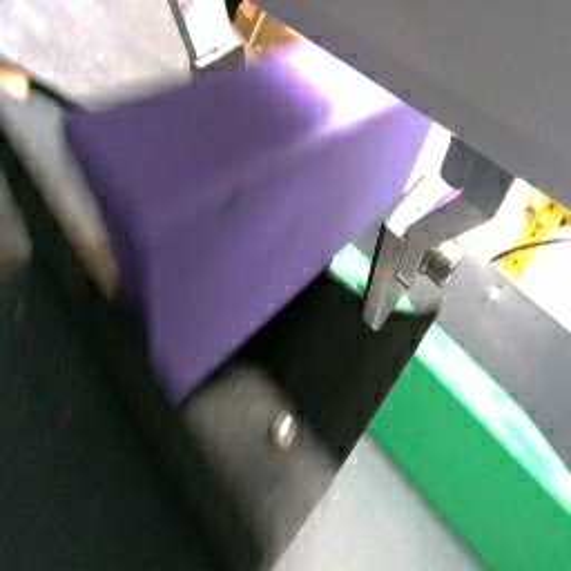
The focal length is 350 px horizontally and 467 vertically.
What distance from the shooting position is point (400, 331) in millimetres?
140

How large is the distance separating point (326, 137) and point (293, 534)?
0.299 feet

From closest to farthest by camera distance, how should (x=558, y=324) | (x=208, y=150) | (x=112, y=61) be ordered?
(x=208, y=150) → (x=112, y=61) → (x=558, y=324)

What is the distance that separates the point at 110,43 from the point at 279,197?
12.29 inches

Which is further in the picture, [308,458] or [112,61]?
[112,61]

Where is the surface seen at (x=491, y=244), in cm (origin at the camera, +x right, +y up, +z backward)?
(35.6, 5.2, -57.7)

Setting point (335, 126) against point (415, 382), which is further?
point (415, 382)

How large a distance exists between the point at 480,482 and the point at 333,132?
174mm

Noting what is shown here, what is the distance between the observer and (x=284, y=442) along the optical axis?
13.1cm

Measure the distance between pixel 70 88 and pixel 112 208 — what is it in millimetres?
264

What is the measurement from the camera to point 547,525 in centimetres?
17.7

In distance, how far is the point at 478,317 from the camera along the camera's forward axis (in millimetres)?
505

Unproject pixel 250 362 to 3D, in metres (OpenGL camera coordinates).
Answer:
(-0.013, -0.027, -0.166)

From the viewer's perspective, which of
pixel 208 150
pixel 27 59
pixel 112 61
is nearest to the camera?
pixel 208 150

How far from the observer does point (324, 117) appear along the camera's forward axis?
9.8 cm

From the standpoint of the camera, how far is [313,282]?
6.18 inches

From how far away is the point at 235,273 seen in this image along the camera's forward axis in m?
0.093

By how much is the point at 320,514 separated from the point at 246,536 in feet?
0.173

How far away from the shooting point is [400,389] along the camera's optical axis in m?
0.207

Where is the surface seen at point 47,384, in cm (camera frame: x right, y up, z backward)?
(-6.6, -2.1, -9.8)

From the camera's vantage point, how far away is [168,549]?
0.087m

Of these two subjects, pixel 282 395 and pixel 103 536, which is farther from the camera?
pixel 282 395
